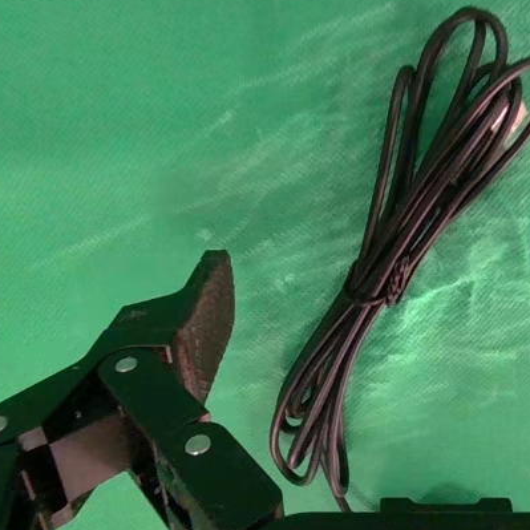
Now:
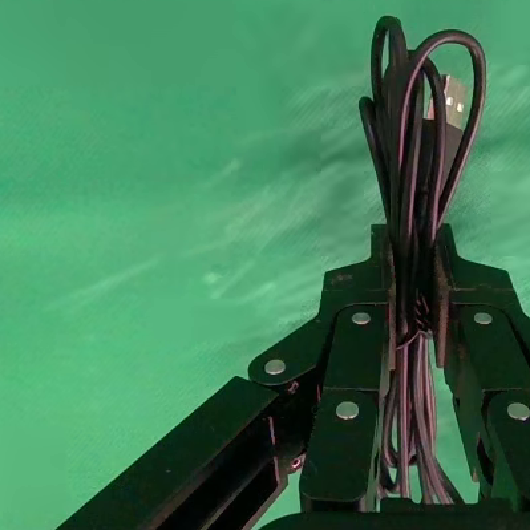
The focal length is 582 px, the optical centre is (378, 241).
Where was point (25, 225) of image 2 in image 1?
[4, 178]
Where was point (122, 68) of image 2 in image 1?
[103, 6]
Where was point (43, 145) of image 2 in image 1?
[18, 91]
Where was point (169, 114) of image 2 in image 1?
[156, 58]
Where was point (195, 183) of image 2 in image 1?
[186, 134]
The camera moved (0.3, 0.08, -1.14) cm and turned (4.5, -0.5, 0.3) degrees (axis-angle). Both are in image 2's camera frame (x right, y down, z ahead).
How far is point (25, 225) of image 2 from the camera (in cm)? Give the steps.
Match in image 1: (4, 178)
Lens distortion: small
With the camera's turn undone = (4, 178) rotated by (-4.5, 0.5, -0.3) degrees = (13, 226)
Disparity in x = 13 − 25 = -12 px
Pixels from centre = 13 − 378 = -365 px
Depth = (focal length × move right − pixels from centre × move ahead) ÷ disparity = (582 × 0.3 − (-365) × (-1.14)) ÷ (-12) = (174.6 − 416.1) ÷ (-12) = -241.5 ÷ (-12) = 20.1 cm
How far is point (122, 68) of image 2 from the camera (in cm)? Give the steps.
Match in image 1: (103, 6)
Lens distortion: small
With the camera's turn undone = (103, 6) rotated by (-4.5, 0.5, -0.3) degrees = (116, 60)
Disparity in y = 60 − 68 = -8 px, too small to triangulate
Depth ≈ 18.2 cm
